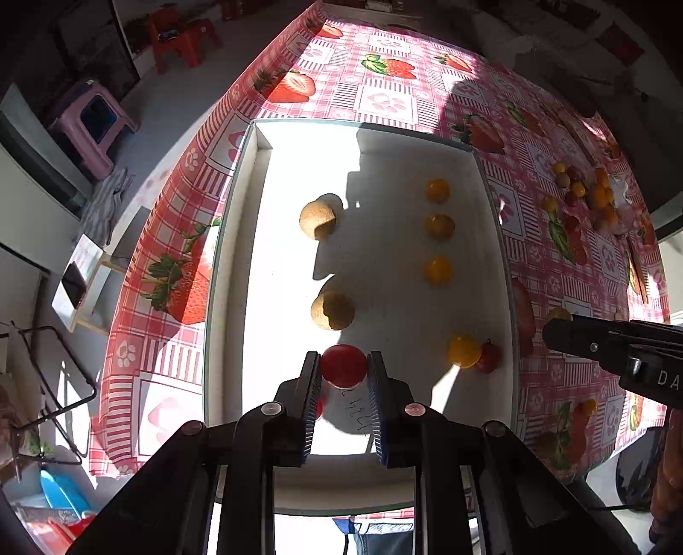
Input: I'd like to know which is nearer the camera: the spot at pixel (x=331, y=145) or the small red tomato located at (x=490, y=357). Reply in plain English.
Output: Of the spot at pixel (x=331, y=145) and the small red tomato located at (x=490, y=357), nearest the camera position is the small red tomato located at (x=490, y=357).
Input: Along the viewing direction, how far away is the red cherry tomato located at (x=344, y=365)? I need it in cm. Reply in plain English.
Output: The camera sees the red cherry tomato located at (x=344, y=365) at a depth of 11.2 cm.
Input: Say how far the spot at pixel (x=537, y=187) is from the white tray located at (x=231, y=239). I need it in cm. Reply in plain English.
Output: The straight-line distance between the spot at pixel (x=537, y=187) and the white tray located at (x=231, y=239) is 35.5 cm.
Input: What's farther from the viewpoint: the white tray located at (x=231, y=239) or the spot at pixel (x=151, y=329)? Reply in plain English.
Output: Comparing the spot at pixel (x=151, y=329) and the white tray located at (x=231, y=239), the more distant object is the white tray located at (x=231, y=239).
